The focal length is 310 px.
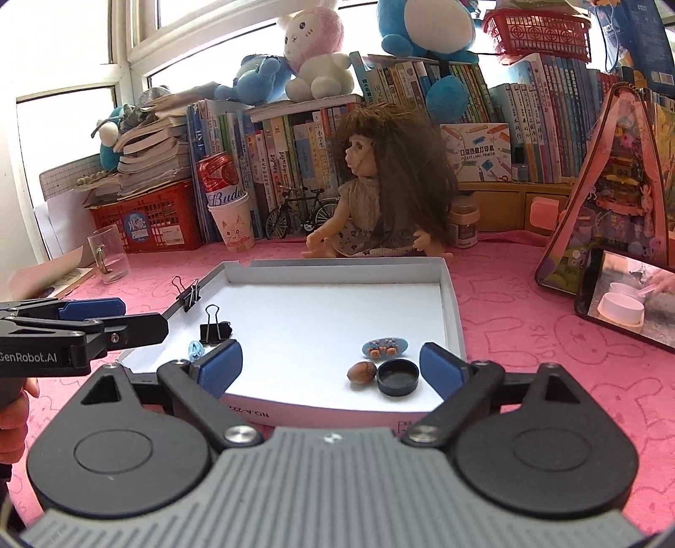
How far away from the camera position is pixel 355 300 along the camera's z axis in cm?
35.9

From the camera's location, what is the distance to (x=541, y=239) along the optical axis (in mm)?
417

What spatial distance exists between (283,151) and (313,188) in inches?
3.59

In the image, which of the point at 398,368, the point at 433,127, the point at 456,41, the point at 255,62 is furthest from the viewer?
the point at 255,62

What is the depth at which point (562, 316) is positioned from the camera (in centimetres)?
26.9

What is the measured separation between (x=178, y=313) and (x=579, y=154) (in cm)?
67.5

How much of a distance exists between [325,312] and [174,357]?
17.2 centimetres

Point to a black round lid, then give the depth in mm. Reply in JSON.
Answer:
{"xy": [398, 378], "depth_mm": 233}

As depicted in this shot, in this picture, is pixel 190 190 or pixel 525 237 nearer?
pixel 525 237

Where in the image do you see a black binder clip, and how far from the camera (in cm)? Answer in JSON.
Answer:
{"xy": [215, 331], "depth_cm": 30.9}

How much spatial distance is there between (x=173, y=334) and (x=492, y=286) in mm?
378

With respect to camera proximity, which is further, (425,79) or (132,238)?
(132,238)

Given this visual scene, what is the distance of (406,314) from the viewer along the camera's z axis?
320mm

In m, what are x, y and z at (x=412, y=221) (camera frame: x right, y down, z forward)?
(0.106, -0.063, 0.410)

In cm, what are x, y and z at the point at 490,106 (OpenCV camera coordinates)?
(27.3, -28.2, 44.9)

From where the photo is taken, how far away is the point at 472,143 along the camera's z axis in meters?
0.44

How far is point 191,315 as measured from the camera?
0.36 meters

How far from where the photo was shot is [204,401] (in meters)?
0.07

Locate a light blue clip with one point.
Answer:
(194, 350)

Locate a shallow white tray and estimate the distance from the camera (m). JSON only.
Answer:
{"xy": [337, 269], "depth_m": 0.393}

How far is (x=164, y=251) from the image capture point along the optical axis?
0.65m
